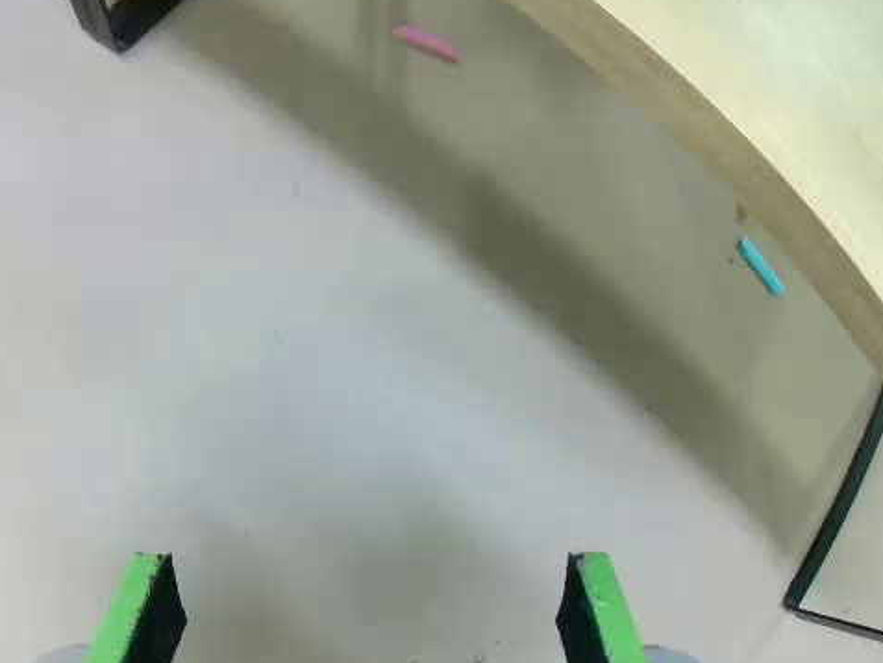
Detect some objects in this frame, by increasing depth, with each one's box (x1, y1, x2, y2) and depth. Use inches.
1. pink chalk stick: [392, 24, 461, 63]; 10.1 in
2. blue chalk stick: [737, 235, 785, 296]; 10.6 in

